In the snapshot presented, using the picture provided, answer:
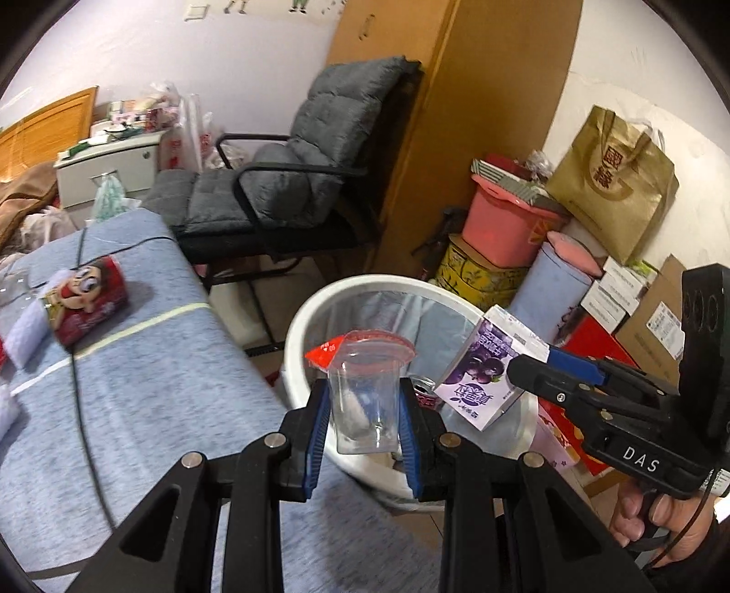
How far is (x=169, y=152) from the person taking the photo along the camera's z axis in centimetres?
70.5

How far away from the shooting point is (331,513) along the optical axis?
128mm

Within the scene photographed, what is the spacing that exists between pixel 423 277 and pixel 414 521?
786 mm

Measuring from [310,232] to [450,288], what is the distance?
1.480ft

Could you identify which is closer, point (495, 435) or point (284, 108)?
point (495, 435)

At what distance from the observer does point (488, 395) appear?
163mm

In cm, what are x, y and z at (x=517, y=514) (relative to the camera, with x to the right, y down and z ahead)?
(4.2, 5.3, 5.1)

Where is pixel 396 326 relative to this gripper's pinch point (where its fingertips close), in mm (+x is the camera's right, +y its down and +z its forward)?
(45, -18, 215)

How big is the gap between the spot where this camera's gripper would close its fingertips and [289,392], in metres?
0.081

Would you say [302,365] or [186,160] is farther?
[186,160]

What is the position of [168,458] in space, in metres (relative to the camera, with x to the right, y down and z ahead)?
(-0.115, 0.087, 0.122)

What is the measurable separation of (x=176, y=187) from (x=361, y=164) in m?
0.458

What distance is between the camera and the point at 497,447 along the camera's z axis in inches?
7.94

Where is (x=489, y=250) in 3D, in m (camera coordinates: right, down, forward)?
(0.359, -0.175, 0.709)

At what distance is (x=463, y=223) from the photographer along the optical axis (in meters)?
0.776

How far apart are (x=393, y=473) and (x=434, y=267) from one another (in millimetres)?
780

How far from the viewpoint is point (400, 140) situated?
1.849 feet

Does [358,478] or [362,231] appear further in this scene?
[362,231]

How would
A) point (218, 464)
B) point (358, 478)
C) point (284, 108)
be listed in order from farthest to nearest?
point (284, 108) > point (358, 478) > point (218, 464)

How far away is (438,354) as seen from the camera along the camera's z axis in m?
0.359

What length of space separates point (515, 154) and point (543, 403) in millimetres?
773

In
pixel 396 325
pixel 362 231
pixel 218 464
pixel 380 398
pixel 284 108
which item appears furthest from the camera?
pixel 284 108

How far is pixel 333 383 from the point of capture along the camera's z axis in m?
0.106

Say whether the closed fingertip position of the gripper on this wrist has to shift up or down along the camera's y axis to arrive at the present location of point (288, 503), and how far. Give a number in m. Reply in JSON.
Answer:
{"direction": "down", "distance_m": 0.071}

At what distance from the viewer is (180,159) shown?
79.2cm

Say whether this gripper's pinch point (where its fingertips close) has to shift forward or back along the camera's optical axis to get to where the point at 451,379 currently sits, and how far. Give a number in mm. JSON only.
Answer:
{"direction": "forward", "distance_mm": 46}

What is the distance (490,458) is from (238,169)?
0.493 meters
